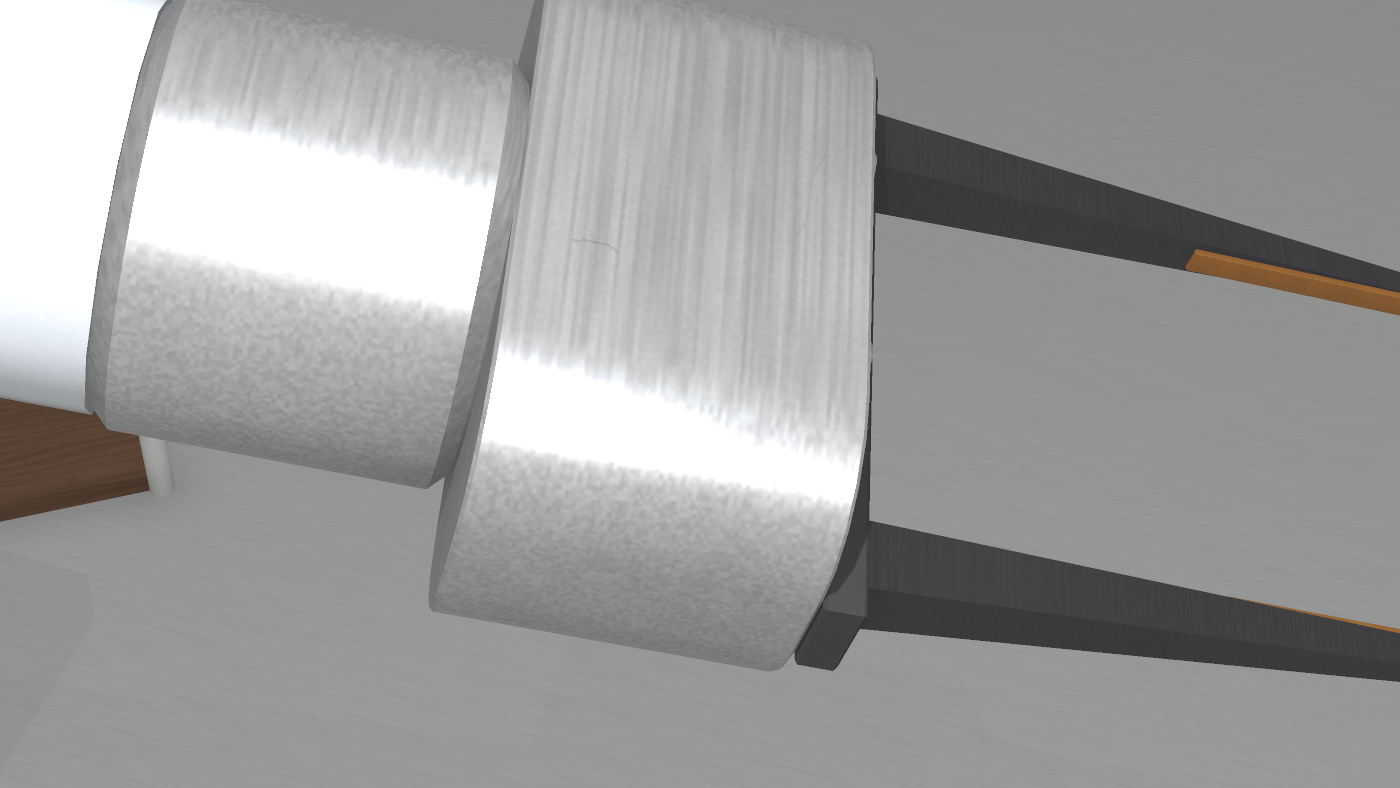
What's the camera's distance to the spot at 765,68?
32.8 cm

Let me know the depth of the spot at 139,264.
29.2 cm

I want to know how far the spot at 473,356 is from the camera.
30.1 cm

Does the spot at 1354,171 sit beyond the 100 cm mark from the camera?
yep

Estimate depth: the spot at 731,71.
32.6 cm

